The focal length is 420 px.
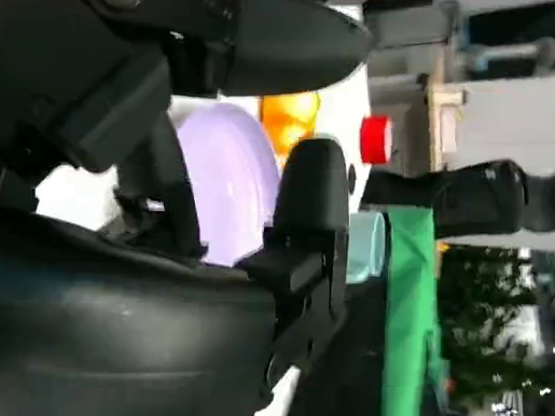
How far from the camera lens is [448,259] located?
491.5cm

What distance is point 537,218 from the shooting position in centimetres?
139.3

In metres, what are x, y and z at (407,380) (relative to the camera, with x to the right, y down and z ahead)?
(0.277, 0.369, 0.898)

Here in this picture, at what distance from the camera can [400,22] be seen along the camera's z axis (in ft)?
7.18

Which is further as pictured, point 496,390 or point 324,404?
point 496,390

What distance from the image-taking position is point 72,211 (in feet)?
0.72

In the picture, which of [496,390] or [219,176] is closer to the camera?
[219,176]

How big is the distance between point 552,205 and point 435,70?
2.803 ft

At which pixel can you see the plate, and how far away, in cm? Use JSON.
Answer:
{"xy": [220, 182], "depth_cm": 34.2}

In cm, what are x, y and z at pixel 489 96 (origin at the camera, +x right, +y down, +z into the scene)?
(105.3, -55.5, 206.3)

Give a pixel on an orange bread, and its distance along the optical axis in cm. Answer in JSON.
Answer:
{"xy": [289, 116], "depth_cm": 39.5}

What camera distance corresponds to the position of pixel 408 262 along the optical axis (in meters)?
1.12

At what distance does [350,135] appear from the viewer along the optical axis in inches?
28.98

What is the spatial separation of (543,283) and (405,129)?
11.989 feet

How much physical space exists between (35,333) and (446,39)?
2341 millimetres

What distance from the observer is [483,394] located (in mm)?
4354

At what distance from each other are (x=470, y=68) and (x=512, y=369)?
3.42m

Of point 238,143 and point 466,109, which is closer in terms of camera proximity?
point 238,143

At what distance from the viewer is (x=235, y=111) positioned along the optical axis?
0.33 m
